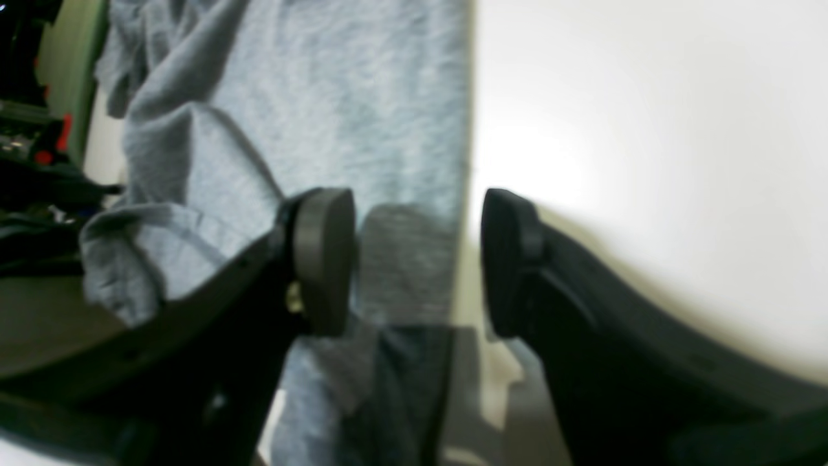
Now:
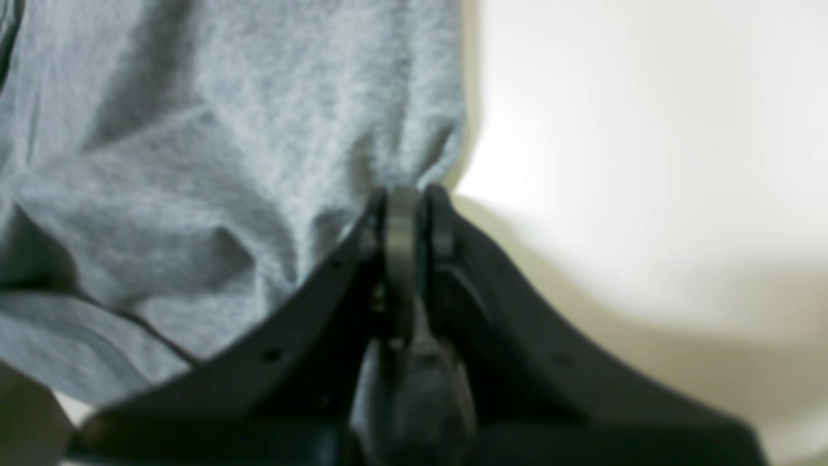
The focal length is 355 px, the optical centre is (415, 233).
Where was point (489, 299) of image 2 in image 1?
on the gripper
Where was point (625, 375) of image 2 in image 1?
on the gripper
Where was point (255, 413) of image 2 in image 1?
on the gripper
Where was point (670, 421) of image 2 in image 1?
on the gripper
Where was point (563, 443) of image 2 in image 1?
on the gripper
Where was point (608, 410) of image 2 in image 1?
on the gripper
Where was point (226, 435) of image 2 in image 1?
on the gripper
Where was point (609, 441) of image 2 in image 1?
on the gripper
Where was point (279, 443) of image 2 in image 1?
on the gripper
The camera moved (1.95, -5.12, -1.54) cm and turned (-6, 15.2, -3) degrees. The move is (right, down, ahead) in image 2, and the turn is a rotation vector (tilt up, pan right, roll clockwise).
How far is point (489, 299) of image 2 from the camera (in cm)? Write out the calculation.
Match in image 1: it moves with the camera, so can't triangulate
Depth by eye ≈ 7.2 cm
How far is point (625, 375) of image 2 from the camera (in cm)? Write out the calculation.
Match in image 1: it moves with the camera, so can't triangulate
Depth by eye ≈ 5.4 cm
